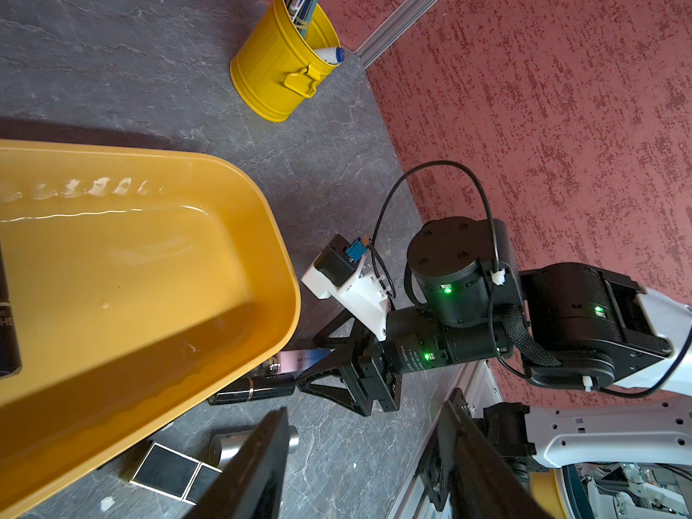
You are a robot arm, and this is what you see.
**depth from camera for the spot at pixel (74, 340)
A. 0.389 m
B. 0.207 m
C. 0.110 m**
B

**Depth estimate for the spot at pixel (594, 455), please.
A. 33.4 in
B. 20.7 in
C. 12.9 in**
C

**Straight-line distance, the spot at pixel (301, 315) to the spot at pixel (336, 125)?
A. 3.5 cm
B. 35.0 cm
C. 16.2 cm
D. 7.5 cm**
B

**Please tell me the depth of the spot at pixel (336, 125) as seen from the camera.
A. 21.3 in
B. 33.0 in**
A

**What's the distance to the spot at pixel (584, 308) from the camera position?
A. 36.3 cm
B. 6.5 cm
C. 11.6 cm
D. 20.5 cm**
D

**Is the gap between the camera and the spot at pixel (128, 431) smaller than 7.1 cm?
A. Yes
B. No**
B

